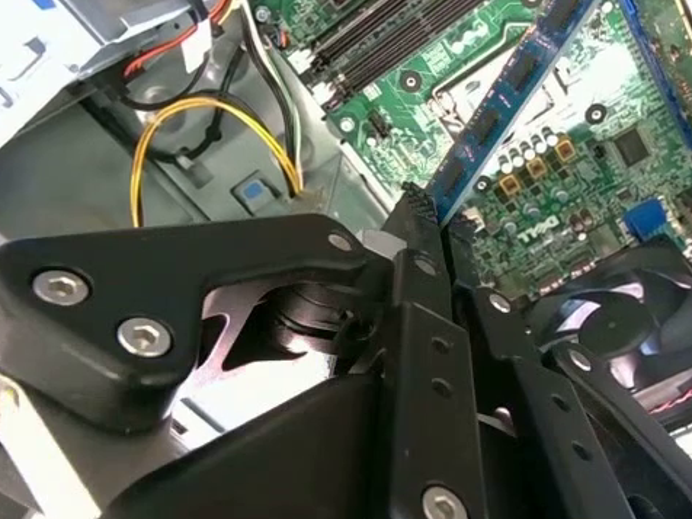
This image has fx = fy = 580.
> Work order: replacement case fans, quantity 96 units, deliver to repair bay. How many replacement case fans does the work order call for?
96 units
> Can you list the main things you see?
Black gripper, circuit board, memory stick, fan, cables, metal case
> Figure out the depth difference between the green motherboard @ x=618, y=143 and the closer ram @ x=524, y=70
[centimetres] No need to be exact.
16
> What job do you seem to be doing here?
Installing or removing a memory module
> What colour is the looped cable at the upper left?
Yellow
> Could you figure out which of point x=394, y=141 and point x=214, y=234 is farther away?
point x=394, y=141
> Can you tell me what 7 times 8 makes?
56
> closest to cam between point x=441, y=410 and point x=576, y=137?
point x=441, y=410
